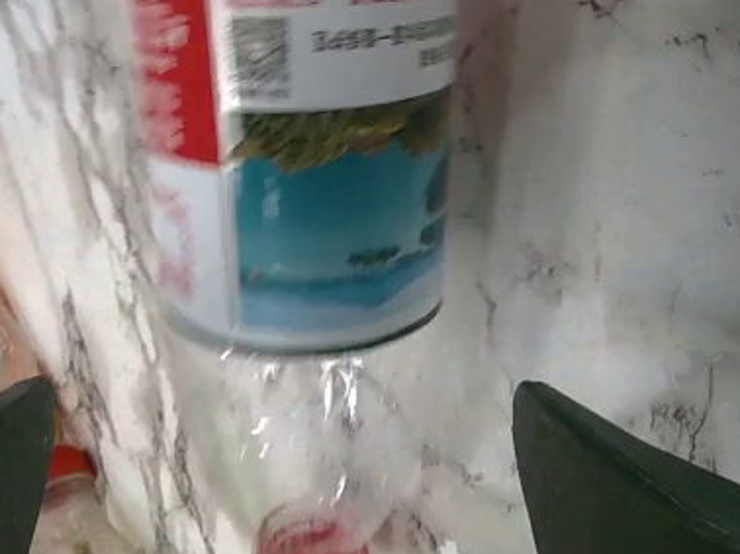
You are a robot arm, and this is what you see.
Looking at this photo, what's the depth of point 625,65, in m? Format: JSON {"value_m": 0.158}
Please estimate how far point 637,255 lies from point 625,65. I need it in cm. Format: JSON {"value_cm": 3.9}
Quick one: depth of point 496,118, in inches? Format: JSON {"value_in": 7.1}
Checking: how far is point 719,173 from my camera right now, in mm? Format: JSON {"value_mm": 151}
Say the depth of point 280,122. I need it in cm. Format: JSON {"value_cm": 12.8}
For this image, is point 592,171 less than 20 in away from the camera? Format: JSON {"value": true}
